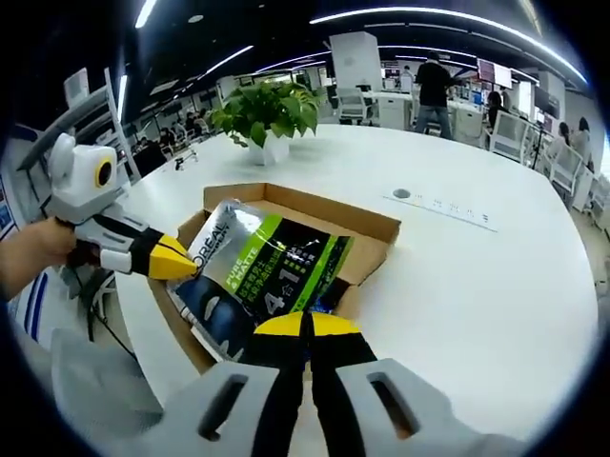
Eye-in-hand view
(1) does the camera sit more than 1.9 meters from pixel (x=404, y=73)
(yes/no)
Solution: Yes.
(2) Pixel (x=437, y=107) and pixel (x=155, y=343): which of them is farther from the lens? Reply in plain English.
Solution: Pixel (x=437, y=107) lies farther out.
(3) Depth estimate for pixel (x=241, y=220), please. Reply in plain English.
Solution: Looks like 0.18 meters.
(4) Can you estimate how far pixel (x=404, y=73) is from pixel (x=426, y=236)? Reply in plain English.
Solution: roughly 5.73 meters
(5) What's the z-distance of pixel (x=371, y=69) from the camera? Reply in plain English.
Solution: Maybe 3.90 meters.
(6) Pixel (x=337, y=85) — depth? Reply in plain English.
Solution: That's 4.51 meters.
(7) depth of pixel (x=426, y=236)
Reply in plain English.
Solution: Maybe 0.31 meters.
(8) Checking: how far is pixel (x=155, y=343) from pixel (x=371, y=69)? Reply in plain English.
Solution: I get 6.00 meters.
